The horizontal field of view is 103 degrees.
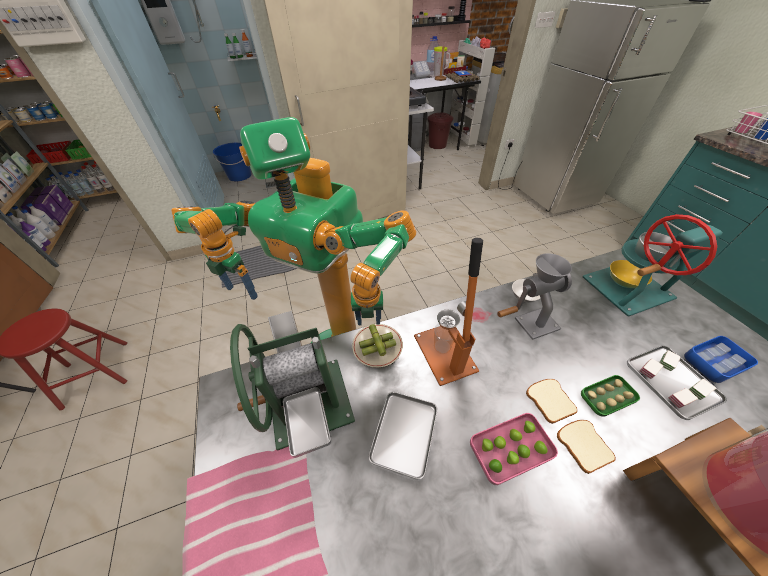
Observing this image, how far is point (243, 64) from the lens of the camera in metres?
3.033

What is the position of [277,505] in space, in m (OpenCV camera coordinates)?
(-0.257, 0.525, 0.742)

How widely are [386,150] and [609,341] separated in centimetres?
205.3

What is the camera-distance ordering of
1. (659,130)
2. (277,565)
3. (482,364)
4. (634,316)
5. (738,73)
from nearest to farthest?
(277,565) → (482,364) → (634,316) → (738,73) → (659,130)

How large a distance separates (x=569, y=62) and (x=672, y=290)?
206.0cm

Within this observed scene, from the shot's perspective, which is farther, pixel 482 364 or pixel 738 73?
pixel 738 73

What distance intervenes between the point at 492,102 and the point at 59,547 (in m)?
4.760

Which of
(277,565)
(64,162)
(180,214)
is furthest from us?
(64,162)

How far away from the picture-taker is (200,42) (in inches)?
111.15

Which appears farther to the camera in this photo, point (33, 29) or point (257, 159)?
point (33, 29)

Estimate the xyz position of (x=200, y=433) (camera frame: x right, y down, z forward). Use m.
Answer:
(-0.514, 0.407, 0.860)

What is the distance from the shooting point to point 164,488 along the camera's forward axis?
1.443m

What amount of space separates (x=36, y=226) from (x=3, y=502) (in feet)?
6.970

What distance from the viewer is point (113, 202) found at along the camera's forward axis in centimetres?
320.3

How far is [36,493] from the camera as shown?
1.440 metres

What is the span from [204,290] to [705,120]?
3.934 m

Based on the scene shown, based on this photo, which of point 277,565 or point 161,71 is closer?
point 277,565

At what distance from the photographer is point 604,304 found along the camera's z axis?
1.145m

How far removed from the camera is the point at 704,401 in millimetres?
889

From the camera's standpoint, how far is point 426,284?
2.308m

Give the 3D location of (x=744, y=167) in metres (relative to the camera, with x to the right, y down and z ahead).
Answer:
(2.037, -0.681, 1.736)

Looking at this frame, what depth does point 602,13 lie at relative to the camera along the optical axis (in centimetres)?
201.4

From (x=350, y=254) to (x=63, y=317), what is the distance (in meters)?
1.739
